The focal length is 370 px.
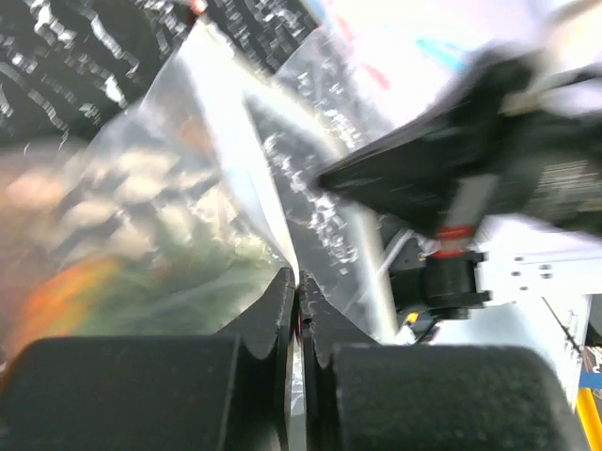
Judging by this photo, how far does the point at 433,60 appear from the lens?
61.4 cm

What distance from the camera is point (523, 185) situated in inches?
6.73

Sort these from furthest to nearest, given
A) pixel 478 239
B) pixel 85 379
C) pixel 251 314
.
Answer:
pixel 478 239 > pixel 251 314 > pixel 85 379

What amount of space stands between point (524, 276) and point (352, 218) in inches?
9.41

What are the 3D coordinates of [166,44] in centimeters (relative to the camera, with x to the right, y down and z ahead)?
(-16.9, -23.0, 45.3)

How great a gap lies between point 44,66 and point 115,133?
0.093 metres

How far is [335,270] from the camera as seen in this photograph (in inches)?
20.39

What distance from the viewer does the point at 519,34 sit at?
531mm

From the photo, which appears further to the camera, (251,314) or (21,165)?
(21,165)

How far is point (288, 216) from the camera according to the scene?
1.623 feet

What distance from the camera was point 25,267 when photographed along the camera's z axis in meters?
0.305

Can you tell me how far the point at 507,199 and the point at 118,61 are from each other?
16.84 inches

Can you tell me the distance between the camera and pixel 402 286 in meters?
0.530

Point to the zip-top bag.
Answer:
(160, 197)

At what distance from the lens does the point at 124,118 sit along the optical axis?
0.398 metres

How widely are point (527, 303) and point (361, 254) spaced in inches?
18.81

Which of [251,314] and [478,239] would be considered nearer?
[251,314]

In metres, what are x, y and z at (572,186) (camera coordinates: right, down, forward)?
(0.124, -0.020, 0.167)
